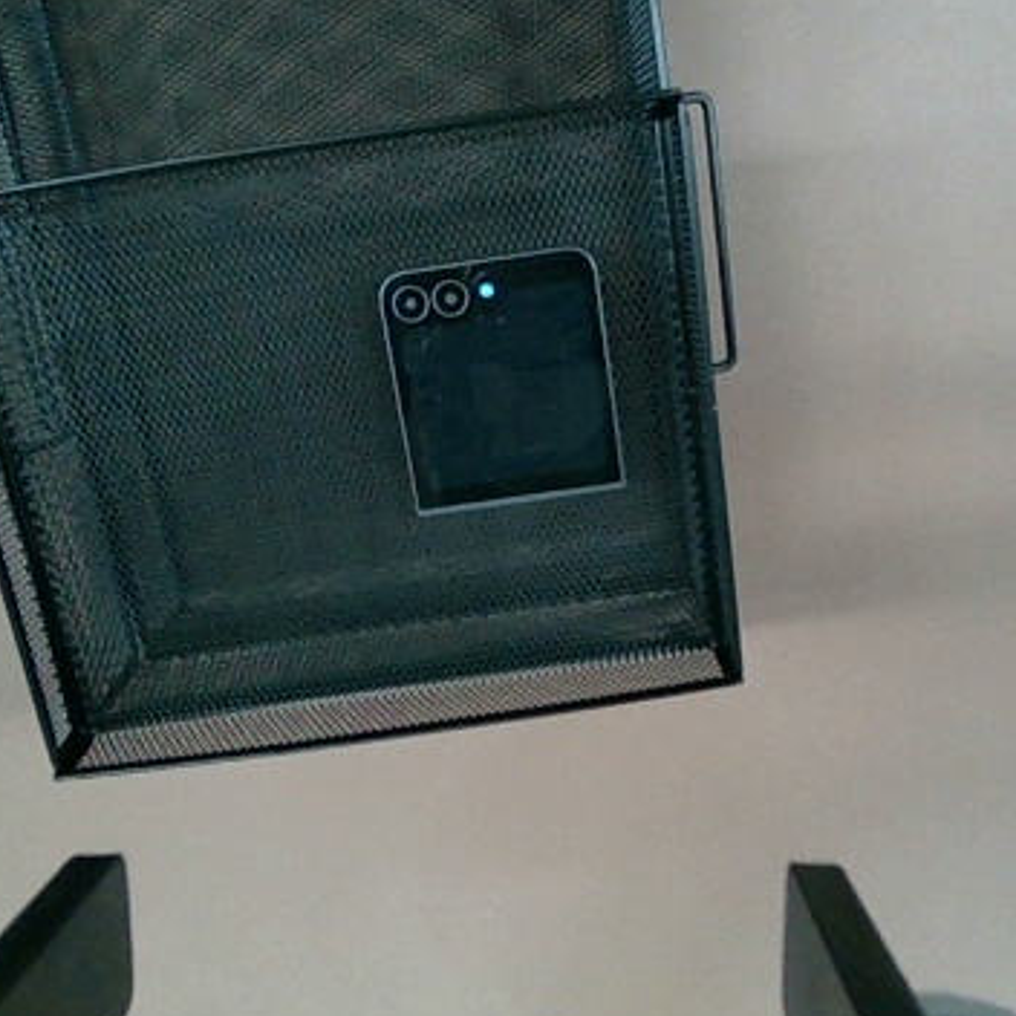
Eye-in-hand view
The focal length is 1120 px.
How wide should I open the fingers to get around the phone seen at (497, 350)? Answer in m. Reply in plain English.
The phone seen at (497, 350) is approximately 0.071m in width.

